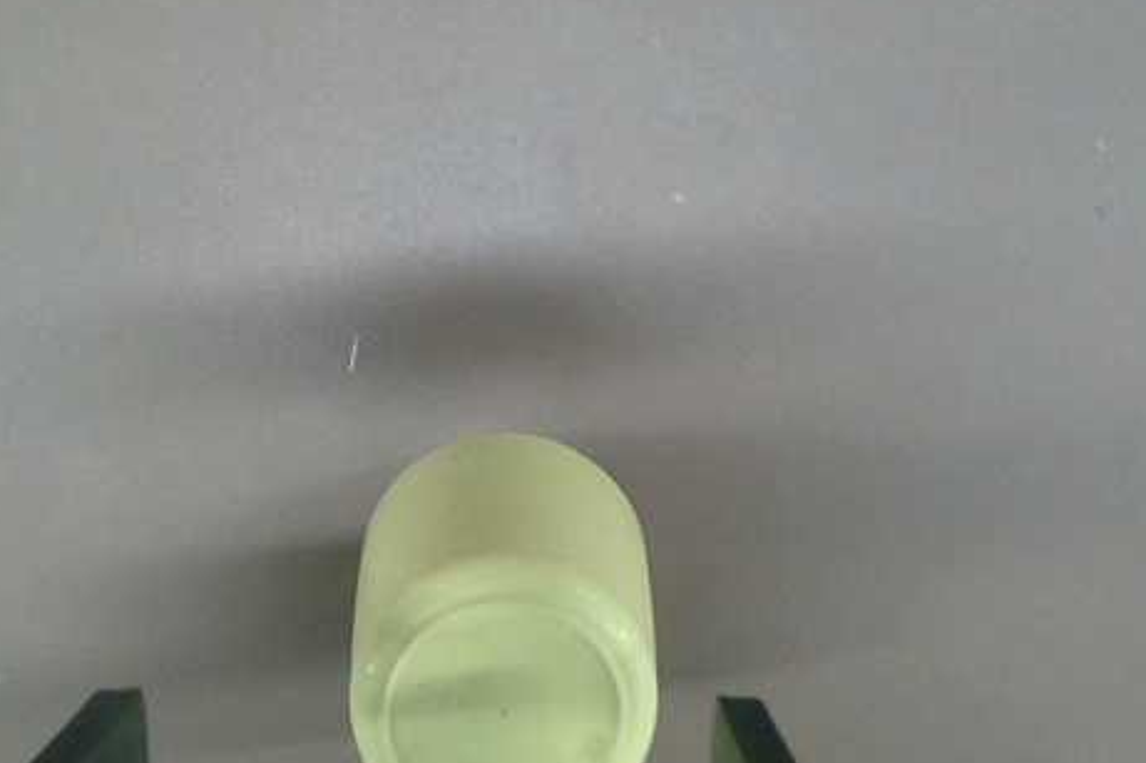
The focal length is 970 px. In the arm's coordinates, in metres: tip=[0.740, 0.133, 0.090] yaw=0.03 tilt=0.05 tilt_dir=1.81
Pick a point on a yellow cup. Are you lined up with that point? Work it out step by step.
Yellow cup: at (505, 657)
Where the gripper would land: (442, 707)
Gap right in the image ≈ 0.011 m
Gap up in the image ≈ 0.009 m
Image right, in the arm's axes = (cos(yaw), sin(yaw)) = (cos(0.03), sin(0.03)) = (1.000, 0.030)
Image up, in the arm's axes = (-sin(yaw), cos(yaw)) = (-0.030, 1.000)
Move = gap right · image right + gap up · image up = 0.011 · (1.000, 0.030) + 0.009 · (-0.030, 1.000) = (0.011, 0.009) m
Target = tip + move = (0.740, 0.133) + (0.011, 0.009) = (0.751, 0.142) m
Length of the move = √(0.011² + 0.009²) = 0.014 m
Lined up (within 0.02 m)? 0.014 < 0.02, so yes
